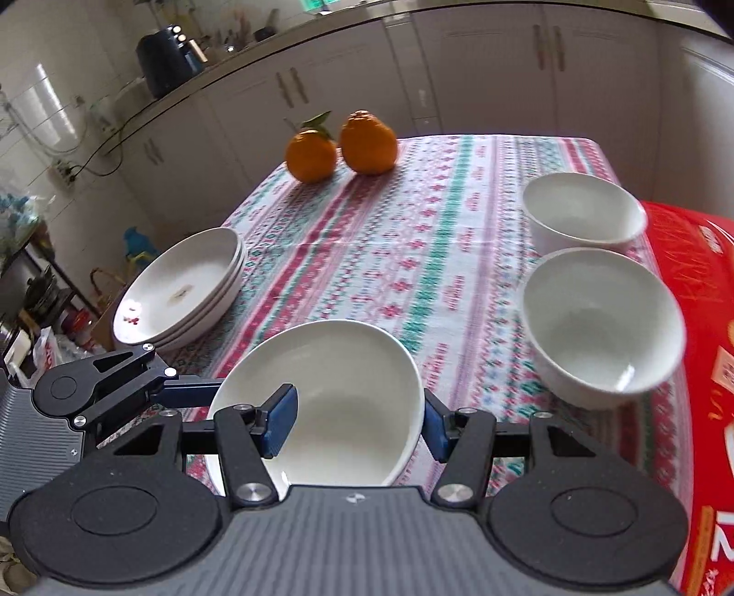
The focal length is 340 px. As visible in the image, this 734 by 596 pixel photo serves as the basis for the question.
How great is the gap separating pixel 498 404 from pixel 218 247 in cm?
34.9

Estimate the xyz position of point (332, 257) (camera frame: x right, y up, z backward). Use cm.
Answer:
(-2.3, 5.9, -34.9)

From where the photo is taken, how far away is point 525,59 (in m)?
0.677

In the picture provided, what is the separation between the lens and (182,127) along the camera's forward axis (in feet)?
3.848

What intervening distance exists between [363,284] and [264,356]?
0.159 meters

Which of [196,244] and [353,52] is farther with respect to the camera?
[353,52]

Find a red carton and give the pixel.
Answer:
(697,321)

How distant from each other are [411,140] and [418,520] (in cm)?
57.2

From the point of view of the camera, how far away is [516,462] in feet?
0.549

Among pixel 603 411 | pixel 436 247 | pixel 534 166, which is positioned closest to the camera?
pixel 603 411

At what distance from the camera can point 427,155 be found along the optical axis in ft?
1.487

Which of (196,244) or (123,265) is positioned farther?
(123,265)

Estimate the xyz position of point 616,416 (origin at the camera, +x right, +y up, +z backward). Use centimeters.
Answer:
(16.2, -6.3, -15.9)

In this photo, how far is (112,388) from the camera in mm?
157

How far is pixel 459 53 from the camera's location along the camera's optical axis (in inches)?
29.00

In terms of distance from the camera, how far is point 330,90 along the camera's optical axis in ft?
3.104

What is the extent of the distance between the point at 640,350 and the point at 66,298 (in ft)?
5.596

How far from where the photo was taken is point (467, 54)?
732 mm
